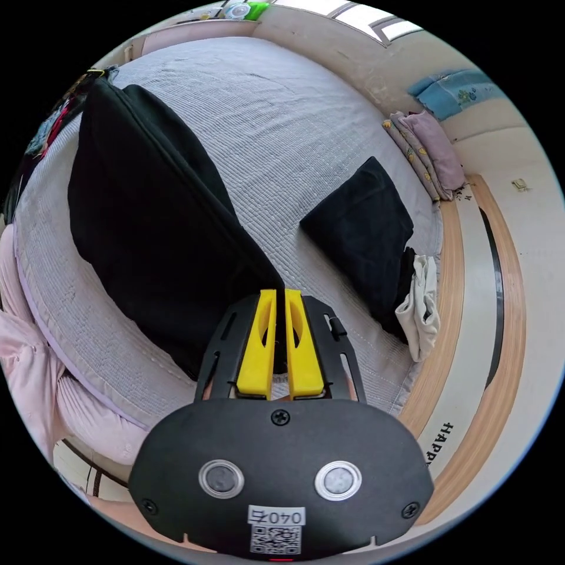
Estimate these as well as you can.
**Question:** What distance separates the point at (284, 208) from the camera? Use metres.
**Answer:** 0.369 m

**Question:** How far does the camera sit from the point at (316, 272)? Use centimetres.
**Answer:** 39.8 cm

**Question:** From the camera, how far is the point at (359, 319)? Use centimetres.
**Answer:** 46.0 cm

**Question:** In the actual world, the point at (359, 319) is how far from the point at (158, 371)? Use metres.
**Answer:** 0.515 m

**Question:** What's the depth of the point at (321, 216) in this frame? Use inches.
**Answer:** 13.3 in

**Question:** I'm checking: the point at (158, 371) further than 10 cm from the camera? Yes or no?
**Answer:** yes

